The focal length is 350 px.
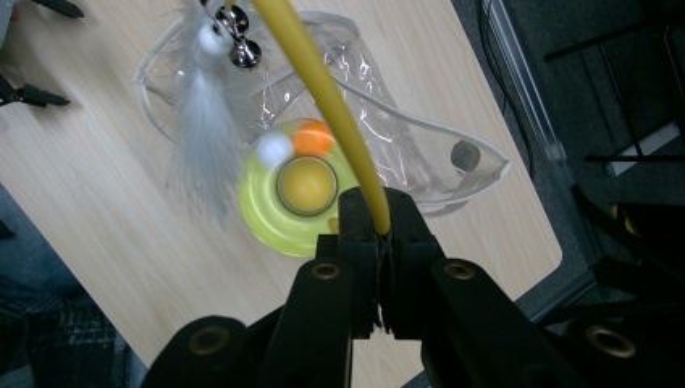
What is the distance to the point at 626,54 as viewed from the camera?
4.416ft

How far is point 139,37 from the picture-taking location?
1.342ft

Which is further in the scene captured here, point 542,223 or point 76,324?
point 542,223

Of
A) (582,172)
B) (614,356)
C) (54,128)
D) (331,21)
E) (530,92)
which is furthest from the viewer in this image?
(582,172)

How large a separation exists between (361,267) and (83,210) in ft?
1.442

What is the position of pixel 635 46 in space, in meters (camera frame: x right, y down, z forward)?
(1.141, -0.573, 1.355)

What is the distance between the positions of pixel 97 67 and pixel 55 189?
0.485 ft

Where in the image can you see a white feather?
(205,128)

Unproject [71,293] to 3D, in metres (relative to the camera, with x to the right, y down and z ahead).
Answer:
(-0.358, 0.132, 0.462)

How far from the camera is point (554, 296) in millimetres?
1391

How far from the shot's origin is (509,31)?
4.002 feet

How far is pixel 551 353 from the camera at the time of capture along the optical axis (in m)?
0.052

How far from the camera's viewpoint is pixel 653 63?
1.384 meters

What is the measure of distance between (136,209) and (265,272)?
174 millimetres

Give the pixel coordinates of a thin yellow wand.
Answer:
[323, 89]

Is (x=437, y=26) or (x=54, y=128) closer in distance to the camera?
(x=54, y=128)

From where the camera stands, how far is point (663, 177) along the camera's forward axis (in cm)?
145.3

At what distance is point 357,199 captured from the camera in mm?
116

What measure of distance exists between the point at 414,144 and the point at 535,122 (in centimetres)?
100.5
